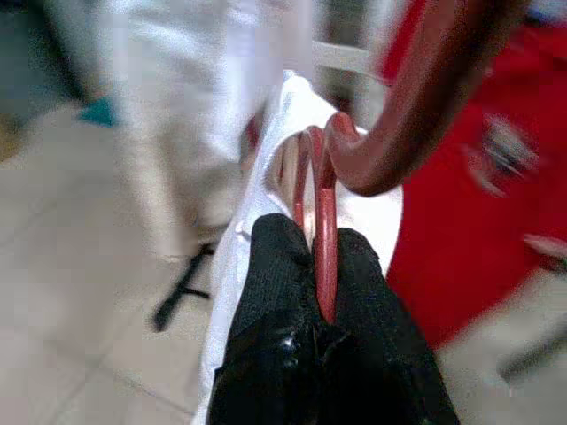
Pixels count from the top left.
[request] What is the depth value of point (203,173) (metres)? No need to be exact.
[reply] 0.55 m.
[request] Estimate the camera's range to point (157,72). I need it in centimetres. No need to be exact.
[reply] 46 cm.
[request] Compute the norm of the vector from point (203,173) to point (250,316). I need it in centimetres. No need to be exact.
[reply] 51 cm.
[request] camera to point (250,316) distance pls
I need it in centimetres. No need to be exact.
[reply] 6 cm.
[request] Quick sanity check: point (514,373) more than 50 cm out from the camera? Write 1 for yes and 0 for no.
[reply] 1
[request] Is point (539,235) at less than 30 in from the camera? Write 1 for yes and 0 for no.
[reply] 1
